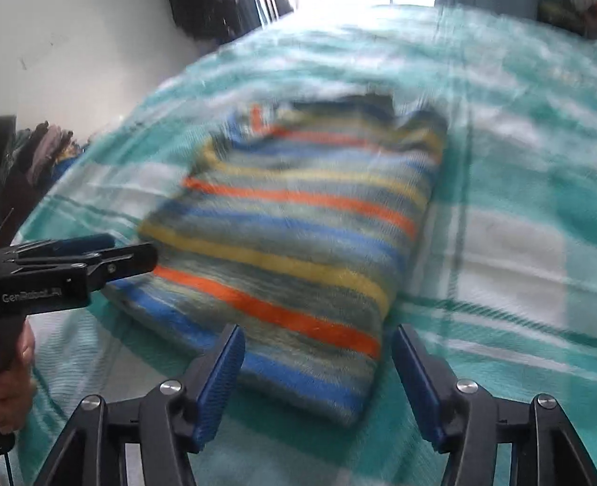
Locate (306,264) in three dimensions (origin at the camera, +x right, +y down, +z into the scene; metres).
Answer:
(0.004, 0.010, 0.140)

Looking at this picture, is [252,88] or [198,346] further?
[252,88]

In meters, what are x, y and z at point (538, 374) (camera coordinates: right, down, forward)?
(0.098, 0.054, 0.080)

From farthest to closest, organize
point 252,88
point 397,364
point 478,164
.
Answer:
point 252,88 > point 478,164 > point 397,364

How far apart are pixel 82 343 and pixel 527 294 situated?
0.274 m

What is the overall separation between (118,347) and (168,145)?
19.8 cm

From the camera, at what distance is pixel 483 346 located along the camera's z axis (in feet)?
0.314

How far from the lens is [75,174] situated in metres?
0.314

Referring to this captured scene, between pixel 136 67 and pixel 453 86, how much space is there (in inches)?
81.48

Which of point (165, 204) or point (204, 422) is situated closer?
point (204, 422)

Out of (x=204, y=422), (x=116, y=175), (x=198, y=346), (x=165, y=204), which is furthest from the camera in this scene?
(x=116, y=175)

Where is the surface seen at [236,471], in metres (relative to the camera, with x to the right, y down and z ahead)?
(-0.029, 0.098, 0.096)

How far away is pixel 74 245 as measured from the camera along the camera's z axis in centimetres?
16.8

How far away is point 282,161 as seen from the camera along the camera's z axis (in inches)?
7.86

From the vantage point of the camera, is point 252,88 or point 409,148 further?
point 252,88

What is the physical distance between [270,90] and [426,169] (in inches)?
8.28

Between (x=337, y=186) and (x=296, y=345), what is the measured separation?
0.099 metres

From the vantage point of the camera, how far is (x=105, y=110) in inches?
55.65

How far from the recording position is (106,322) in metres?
0.166

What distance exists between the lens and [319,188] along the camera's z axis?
0.174 metres

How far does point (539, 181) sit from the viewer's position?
14.2 centimetres

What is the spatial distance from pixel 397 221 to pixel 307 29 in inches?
24.52

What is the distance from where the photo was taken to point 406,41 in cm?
37.4
